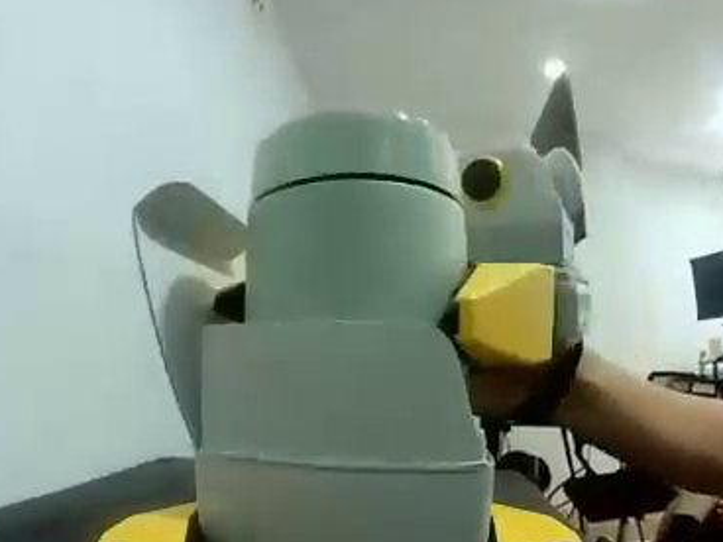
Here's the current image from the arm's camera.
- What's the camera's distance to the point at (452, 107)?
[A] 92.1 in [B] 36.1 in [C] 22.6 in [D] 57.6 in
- [A] 92.1 in
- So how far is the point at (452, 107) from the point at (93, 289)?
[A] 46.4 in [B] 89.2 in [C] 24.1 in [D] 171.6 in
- [B] 89.2 in
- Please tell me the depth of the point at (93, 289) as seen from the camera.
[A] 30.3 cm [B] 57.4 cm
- [B] 57.4 cm
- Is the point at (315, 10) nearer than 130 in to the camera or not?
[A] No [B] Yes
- [B] Yes
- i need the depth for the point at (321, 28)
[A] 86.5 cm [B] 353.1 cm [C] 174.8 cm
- [C] 174.8 cm
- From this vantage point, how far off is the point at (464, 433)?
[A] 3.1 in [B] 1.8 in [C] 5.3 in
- [A] 3.1 in
